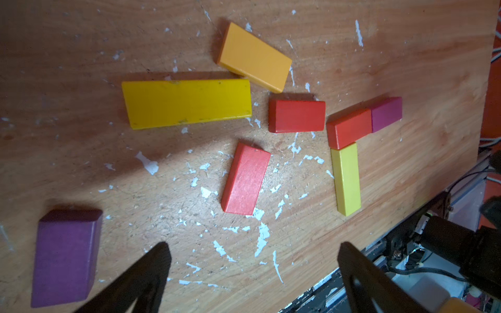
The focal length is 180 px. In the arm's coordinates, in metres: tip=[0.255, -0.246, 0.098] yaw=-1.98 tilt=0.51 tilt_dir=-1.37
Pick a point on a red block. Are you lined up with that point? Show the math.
Red block: pixel (251, 160)
Spot straight below the gripper: (217, 193)
Gap right in the image ≈ 0.028 m
Gap up in the image ≈ 0.031 m
Image right, in the arm's axes = (cos(yaw), sin(yaw)) = (cos(-1.98), sin(-1.98)) = (-0.398, -0.917)
Image up, in the arm's axes = (-sin(yaw), cos(yaw)) = (0.917, -0.398)
Move = gap right × image right + gap up × image up = 0.028 × (-0.398, -0.917) + 0.031 × (0.917, -0.398) = (0.017, -0.038) m
Target = tip + move = (0.255, -0.246) + (0.017, -0.038) = (0.272, -0.284) m
Distance to move = √(0.017² + (-0.038)²) = 0.042 m
Lined up (within 0.02 m)? 0.042 ≥ 0.02, so no
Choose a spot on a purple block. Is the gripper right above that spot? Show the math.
Purple block: pixel (387, 112)
Spot straight below the gripper: (217, 193)
Gap right in the image ≈ 0.215 m
Gap up in the image ≈ 0.070 m
Image right, in the arm's axes = (cos(yaw), sin(yaw)) = (cos(-1.98), sin(-1.98)) = (-0.398, -0.917)
Image up, in the arm's axes = (-sin(yaw), cos(yaw)) = (0.917, -0.398)
Move = gap right × image right + gap up × image up = 0.215 × (-0.398, -0.917) + 0.070 × (0.917, -0.398) = (-0.021, -0.225) m
Target = tip + move = (0.255, -0.246) + (-0.021, -0.225) = (0.234, -0.471) m
Distance to move = √((-0.021)² + (-0.225)²) = 0.226 m
Lined up (within 0.02 m)? 0.226 ≥ 0.02, so no
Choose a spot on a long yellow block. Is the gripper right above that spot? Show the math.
Long yellow block: pixel (176, 102)
Spot straight below the gripper: (217, 193)
Gap right in the image ≈ -0.030 m
Gap up in the image ≈ 0.077 m
Image right, in the arm's axes = (cos(yaw), sin(yaw)) = (cos(-1.98), sin(-1.98)) = (-0.398, -0.917)
Image up, in the arm's axes = (-sin(yaw), cos(yaw)) = (0.917, -0.398)
Move = gap right × image right + gap up × image up = -0.030 × (-0.398, -0.917) + 0.077 × (0.917, -0.398) = (0.083, -0.003) m
Target = tip + move = (0.255, -0.246) + (0.083, -0.003) = (0.338, -0.249) m
Distance to move = √(0.083² + (-0.003)²) = 0.083 m
Lined up (within 0.02 m)? 0.083 ≥ 0.02, so no
